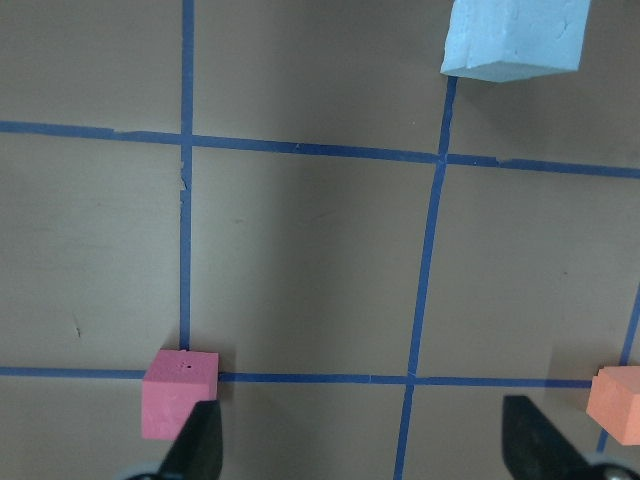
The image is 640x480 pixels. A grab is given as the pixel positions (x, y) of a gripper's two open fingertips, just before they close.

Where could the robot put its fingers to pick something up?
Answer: [[137, 379], [223, 404]]

